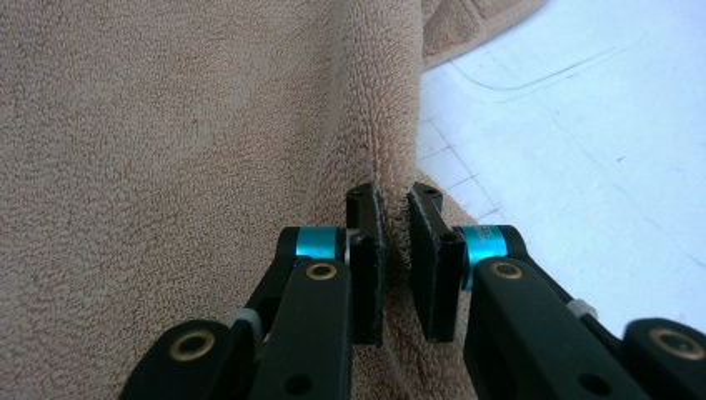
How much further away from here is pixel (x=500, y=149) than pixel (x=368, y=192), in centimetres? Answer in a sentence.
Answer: From the viewpoint, pixel (x=500, y=149) is farther than pixel (x=368, y=192) by approximately 8.1 centimetres.
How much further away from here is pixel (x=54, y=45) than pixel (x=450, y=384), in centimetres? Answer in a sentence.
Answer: From the viewpoint, pixel (x=54, y=45) is farther than pixel (x=450, y=384) by approximately 11.0 centimetres.
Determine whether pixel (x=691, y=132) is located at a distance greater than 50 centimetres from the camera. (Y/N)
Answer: N
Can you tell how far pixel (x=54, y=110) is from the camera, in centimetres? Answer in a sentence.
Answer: From the lens, pixel (x=54, y=110) is about 18.5 centimetres away.
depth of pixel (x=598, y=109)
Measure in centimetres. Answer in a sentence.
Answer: The camera sees pixel (x=598, y=109) at a depth of 19.2 centimetres.
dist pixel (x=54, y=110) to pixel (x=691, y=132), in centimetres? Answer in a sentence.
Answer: Measured in 3D, the distance from pixel (x=54, y=110) to pixel (x=691, y=132) is 32.8 centimetres.
